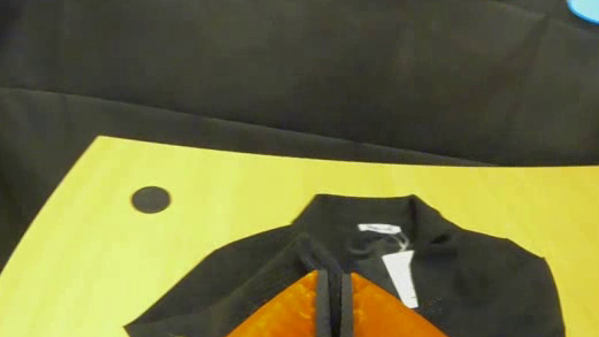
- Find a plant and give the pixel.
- I don't see any plant in this image.
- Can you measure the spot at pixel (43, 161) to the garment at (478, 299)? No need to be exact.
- 818 millimeters
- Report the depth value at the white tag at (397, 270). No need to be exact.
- 344 millimeters
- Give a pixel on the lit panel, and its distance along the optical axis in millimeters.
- I don't see the lit panel anywhere in the frame.
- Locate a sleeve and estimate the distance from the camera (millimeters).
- (202, 290), 295 millimeters
